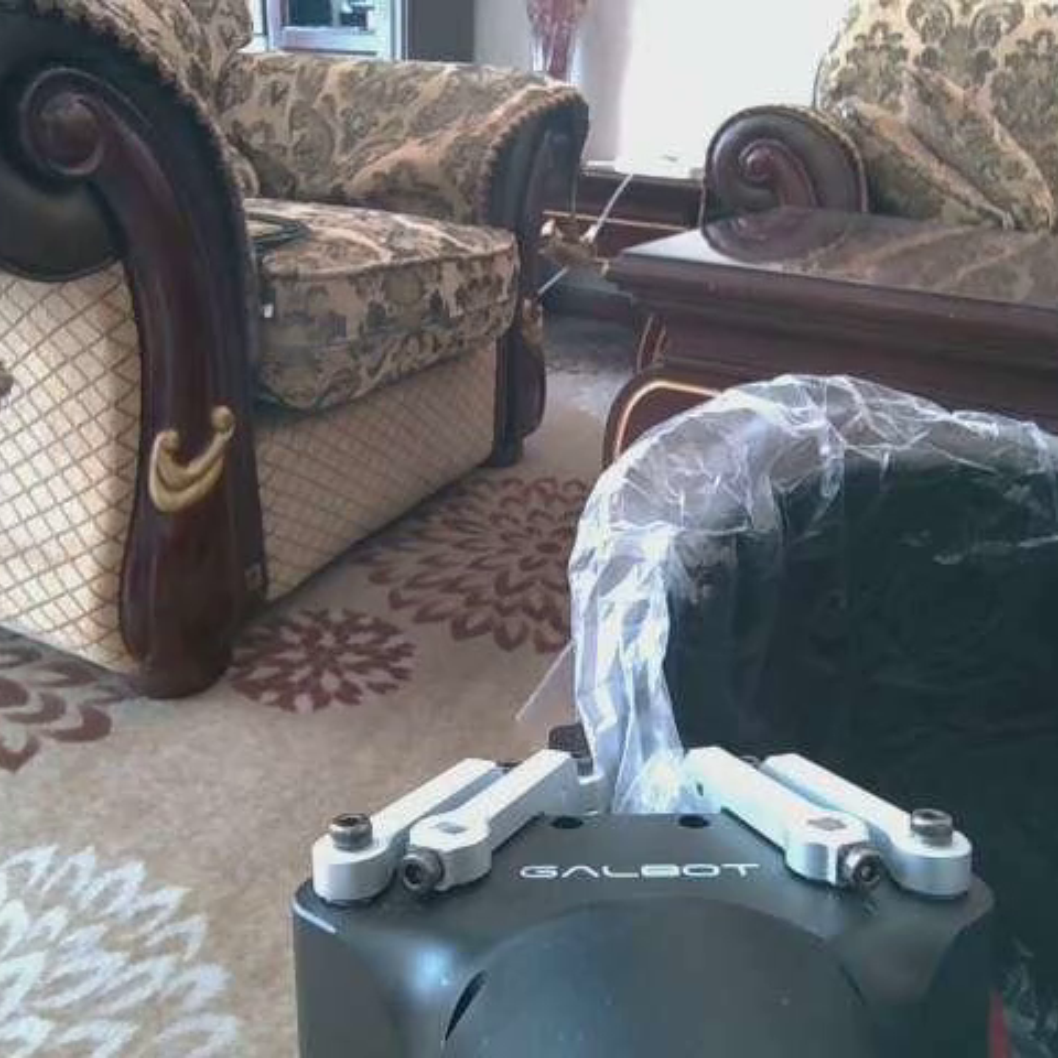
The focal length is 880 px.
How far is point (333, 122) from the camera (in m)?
1.47
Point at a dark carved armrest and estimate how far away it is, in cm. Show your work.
Location: (774, 155)
Edge pixels: (708, 160), (858, 157)
Size in the image = sqrt((858 - 708)^2 + (160 - 157)^2) = 150 px
Real size ≈ 30.0 cm
Distance = focal length * real size / size in the image = 880 * 30.0 / 150 = 176.0 cm
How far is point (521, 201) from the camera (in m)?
1.44
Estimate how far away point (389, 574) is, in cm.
126.2
